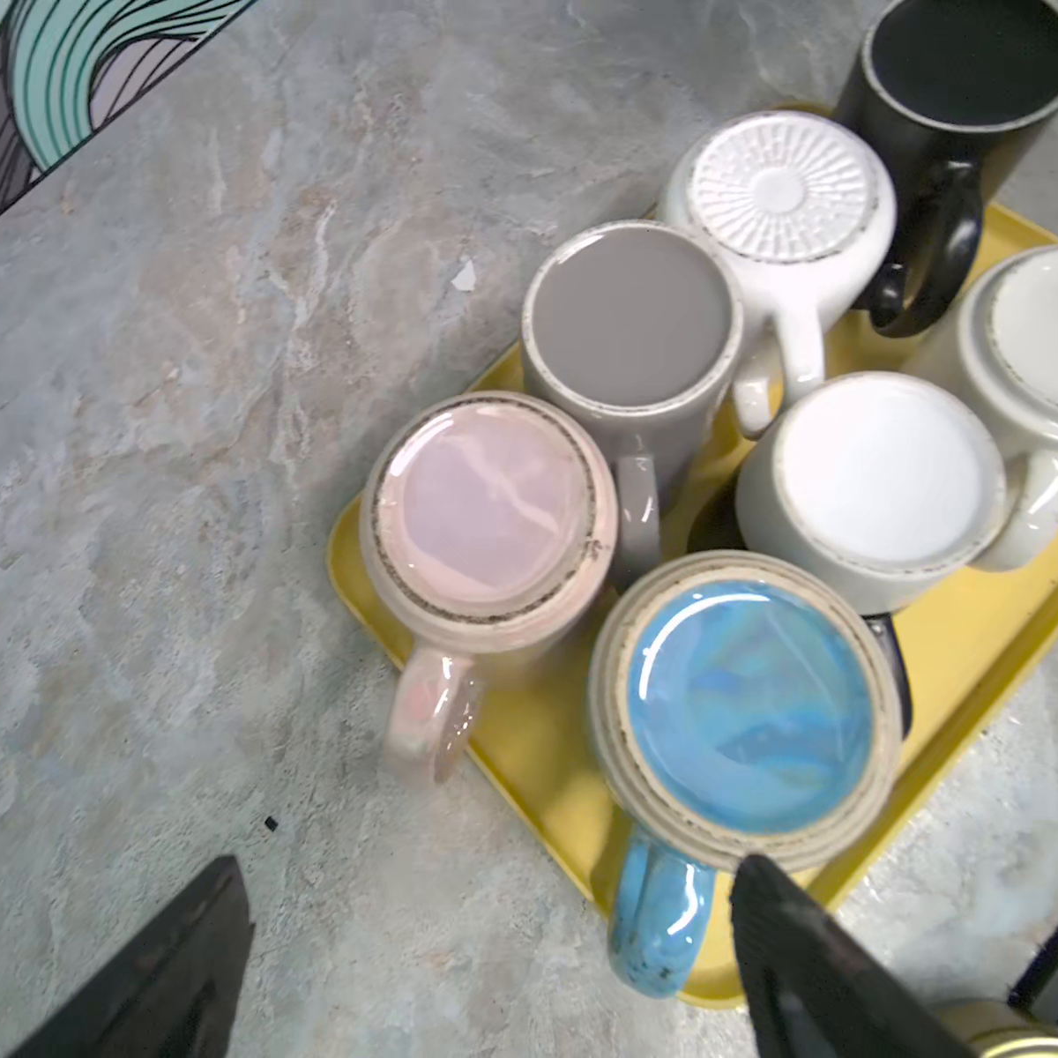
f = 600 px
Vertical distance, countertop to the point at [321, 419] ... 0 cm
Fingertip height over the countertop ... 19 cm
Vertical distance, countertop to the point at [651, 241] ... 12 cm
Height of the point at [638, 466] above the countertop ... 9 cm
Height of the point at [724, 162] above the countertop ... 9 cm
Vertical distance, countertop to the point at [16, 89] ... 3 cm
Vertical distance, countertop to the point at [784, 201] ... 9 cm
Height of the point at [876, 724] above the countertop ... 12 cm
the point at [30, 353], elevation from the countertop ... 0 cm
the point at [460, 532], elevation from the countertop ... 12 cm
